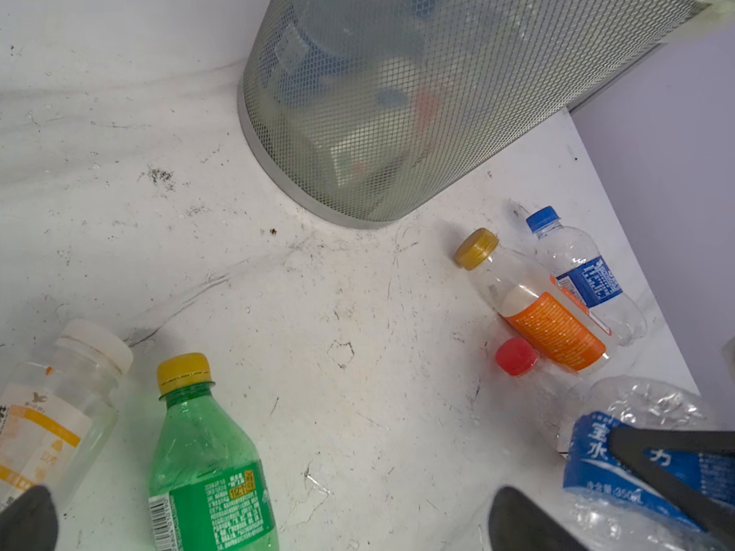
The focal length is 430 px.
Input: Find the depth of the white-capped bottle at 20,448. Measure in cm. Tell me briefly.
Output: Approximately 15.7 cm.
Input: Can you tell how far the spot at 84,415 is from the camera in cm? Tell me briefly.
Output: Estimated at 18.0 cm.
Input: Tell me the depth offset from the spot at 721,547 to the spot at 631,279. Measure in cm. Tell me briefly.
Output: I'd say 41.8 cm.
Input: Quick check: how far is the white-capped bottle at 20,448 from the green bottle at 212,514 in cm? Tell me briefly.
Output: Best guess: 8.9 cm.
